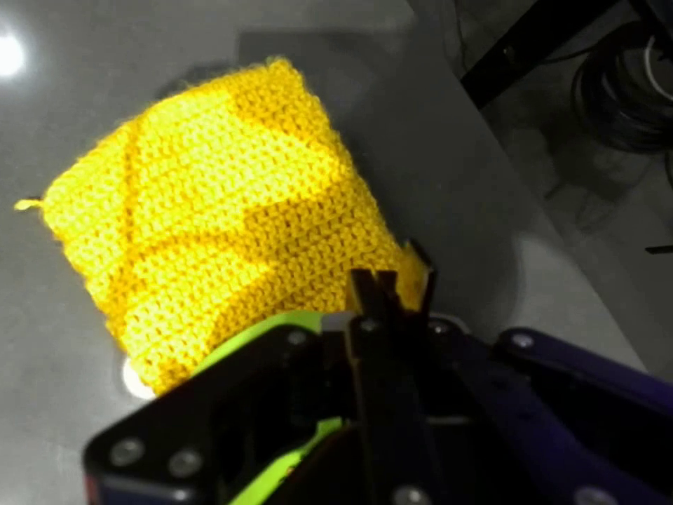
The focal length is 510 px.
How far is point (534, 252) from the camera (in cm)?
31.5
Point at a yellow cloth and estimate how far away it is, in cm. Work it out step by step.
Position in the image: (214, 204)
Edges: (104, 314), (353, 164)
Span in the image = √((353 − 104)² + (314 − 164)²) = 291 px
True span ≈ 16.5 cm
Depth = focal length × true span / span in the image = 510 × 16.5 / 291 = 28.9 cm
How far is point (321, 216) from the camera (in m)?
0.291
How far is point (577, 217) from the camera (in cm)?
125.3
